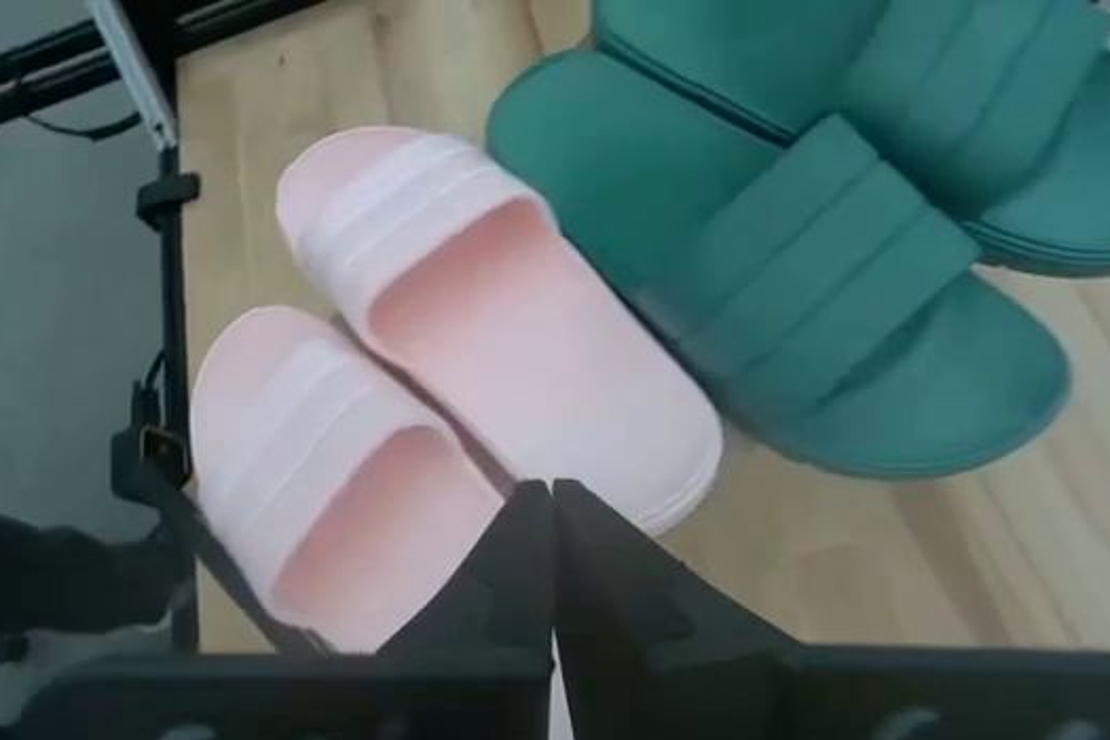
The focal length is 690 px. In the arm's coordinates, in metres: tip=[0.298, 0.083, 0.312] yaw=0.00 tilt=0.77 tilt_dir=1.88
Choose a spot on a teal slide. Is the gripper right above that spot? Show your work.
Teal slide: at (774, 250)
Where the gripper would land: (664, 608)
Offset right in the image ≈ 0.059 m
Offset up in the image ≈ 0.113 m
Image right, in the arm's axes = (cos(yaw), sin(yaw)) = (cos(0.00), sin(0.00)) = (1.000, 0.000)
Image up, in the arm's axes = (-sin(yaw), cos(yaw)) = (0.000, 1.000)
Move = offset right × image right + offset up × image up = 0.059 × (1.000, 0.000) + 0.113 × (0.000, 1.000) = (0.059, 0.113) m
New position = tip + move = (0.298, 0.083) + (0.059, 0.113) = (0.357, 0.196) m
Distance to move = √(0.059² + 0.113²) = 0.127 m
Lined up (within 0.02 m)? 0.127 ≥ 0.02, so no
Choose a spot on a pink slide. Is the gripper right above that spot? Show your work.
Pink slide: at (432, 246)
Where the gripper would land: (664, 608)
Offset right in the image ≈ -0.070 m
Offset up in the image ≈ 0.130 m
Image right, in the arm's axes = (cos(yaw), sin(yaw)) = (cos(0.00), sin(0.00)) = (1.000, 0.000)
Image up, in the arm's axes = (-sin(yaw), cos(yaw)) = (0.000, 1.000)
Move = offset right × image right + offset up × image up = -0.070 × (1.000, 0.000) + 0.130 × (0.000, 1.000) = (-0.070, 0.130) m
New position = tip + move = (0.298, 0.083) + (-0.070, 0.130) = (0.228, 0.213) m
Distance to move = √((-0.070)² + 0.130²) = 0.148 m
Lined up (within 0.02 m)? 0.148 ≥ 0.02, so no
